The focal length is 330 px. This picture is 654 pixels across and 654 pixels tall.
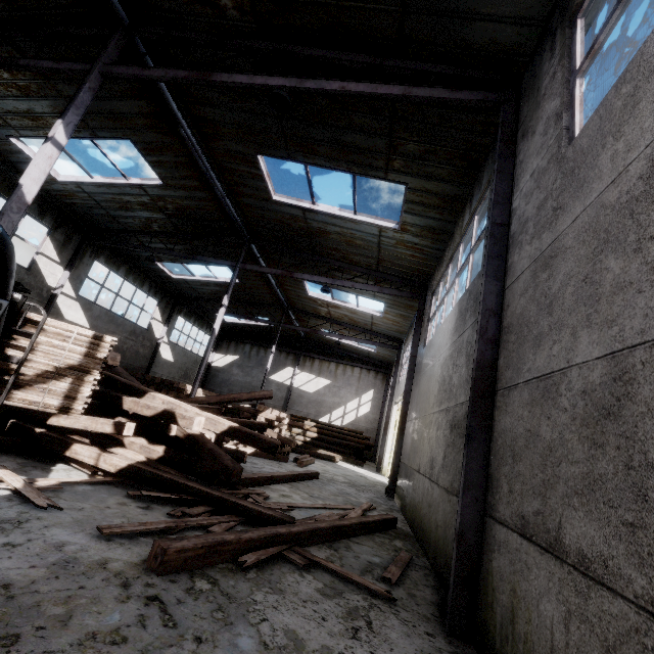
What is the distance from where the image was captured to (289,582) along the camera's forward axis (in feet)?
11.6

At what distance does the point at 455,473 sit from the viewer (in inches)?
190

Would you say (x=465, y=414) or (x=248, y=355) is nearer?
(x=465, y=414)

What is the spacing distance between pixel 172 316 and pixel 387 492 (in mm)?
18582

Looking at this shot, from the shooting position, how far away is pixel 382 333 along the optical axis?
68.0ft

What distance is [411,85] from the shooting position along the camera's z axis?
5.62 m

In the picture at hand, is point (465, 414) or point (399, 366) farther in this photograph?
point (399, 366)

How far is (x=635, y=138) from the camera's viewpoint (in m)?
2.28

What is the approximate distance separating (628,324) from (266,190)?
10.7 meters

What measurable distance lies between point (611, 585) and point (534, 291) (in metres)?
2.46

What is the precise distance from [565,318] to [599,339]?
0.51 m

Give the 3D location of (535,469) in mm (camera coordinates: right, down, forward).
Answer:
(1726, 1178, 2701)

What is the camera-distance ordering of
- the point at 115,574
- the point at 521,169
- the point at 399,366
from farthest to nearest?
1. the point at 399,366
2. the point at 521,169
3. the point at 115,574

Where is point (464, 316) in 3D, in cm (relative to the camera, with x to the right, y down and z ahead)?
(258, -20, 614)

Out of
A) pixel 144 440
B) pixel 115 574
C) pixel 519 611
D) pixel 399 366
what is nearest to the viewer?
pixel 519 611

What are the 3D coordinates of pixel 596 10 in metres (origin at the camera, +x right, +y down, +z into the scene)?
(3.71, -4.36, 4.51)

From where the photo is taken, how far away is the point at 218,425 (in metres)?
6.77

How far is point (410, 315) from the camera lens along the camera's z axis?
16.5m

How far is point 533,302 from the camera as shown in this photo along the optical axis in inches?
132

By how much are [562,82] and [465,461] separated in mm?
4454

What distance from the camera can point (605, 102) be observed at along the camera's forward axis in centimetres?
275

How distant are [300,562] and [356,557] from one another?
1184 millimetres

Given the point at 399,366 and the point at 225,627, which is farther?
the point at 399,366
